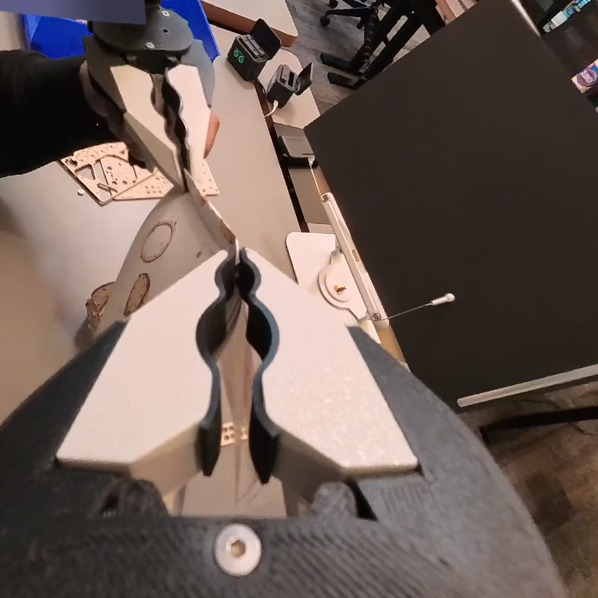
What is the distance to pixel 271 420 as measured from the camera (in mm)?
73

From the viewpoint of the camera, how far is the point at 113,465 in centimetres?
6.0

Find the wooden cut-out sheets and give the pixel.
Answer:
[128,175]

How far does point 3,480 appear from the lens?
0.181 ft

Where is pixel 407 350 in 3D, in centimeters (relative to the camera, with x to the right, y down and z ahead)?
(13.3, 6.6, 52.9)

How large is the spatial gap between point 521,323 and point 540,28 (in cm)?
313.4

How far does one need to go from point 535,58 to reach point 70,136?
532 mm

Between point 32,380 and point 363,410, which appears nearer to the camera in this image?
point 363,410

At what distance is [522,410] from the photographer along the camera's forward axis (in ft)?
7.199

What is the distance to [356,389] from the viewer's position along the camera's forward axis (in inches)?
3.18

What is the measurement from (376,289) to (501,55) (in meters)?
0.320

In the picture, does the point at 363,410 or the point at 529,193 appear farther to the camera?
the point at 529,193

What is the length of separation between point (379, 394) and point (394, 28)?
13.049 ft

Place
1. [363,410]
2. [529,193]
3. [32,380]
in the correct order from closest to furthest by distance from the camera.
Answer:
[363,410]
[32,380]
[529,193]

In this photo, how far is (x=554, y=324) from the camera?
1.521 ft

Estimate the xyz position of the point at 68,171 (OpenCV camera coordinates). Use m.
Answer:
(-0.335, -0.184, 0.497)

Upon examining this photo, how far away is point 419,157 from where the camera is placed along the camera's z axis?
0.536m

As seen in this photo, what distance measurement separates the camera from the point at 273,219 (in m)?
0.701
